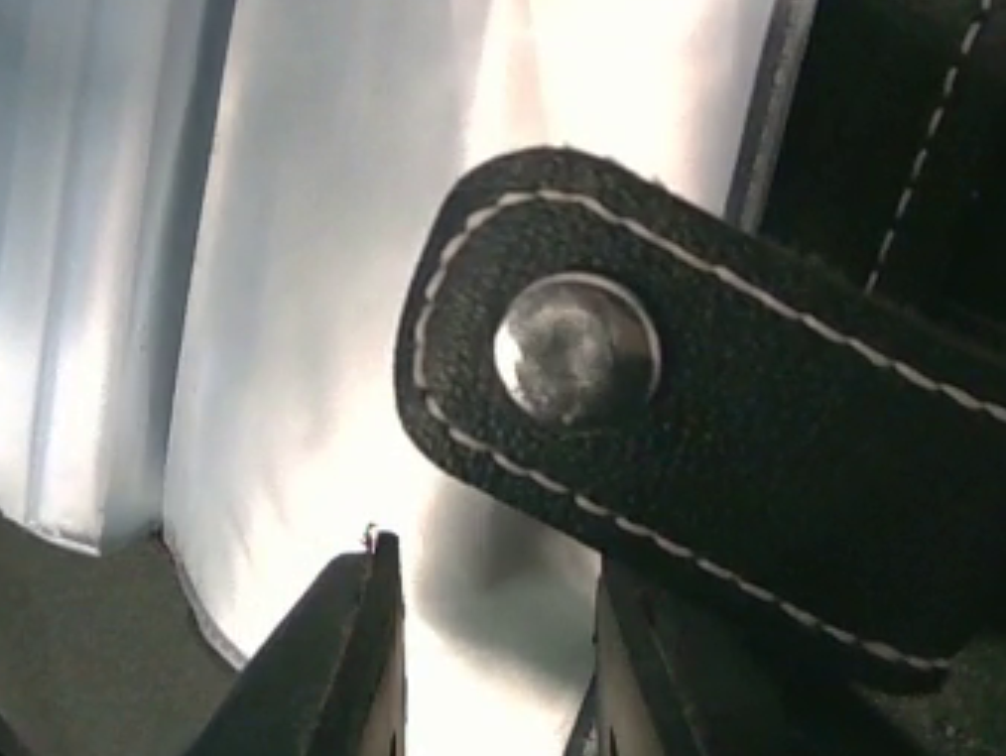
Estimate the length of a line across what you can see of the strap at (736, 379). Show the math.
Physical size ≈ 2.1 cm
Edges: (647, 573), (794, 254)
Size in pixels = √((794 - 647)² + (573 - 254)²) = 351 px
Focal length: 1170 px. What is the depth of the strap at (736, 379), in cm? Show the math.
Depth = focal length · physical size / size in pixels = 1170 · 2.1 / 351 = 7.0 cm
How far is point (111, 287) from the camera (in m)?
0.128
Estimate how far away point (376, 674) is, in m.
0.080
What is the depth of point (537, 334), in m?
0.070
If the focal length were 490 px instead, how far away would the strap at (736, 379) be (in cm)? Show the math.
Depth = focal length · physical size / size in pixels = 490 · 2.1 / 351 = 2.9 cm
